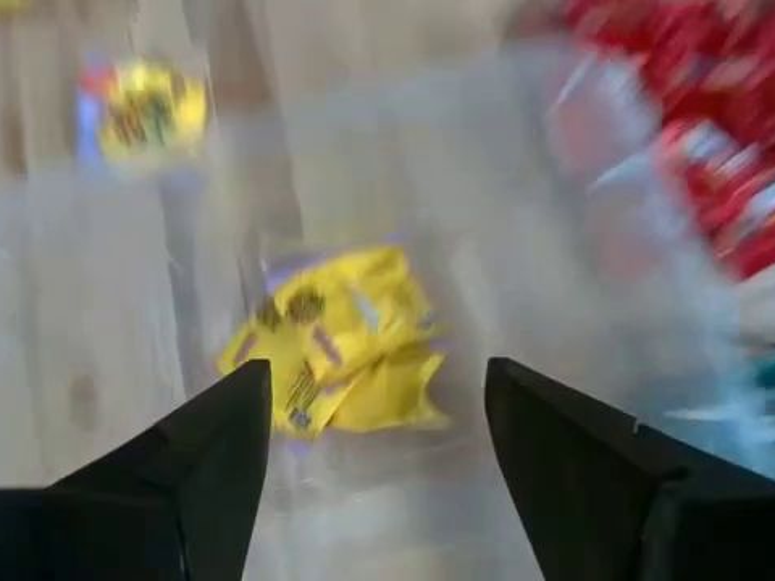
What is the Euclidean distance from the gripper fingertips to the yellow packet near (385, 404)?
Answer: 19.5 cm
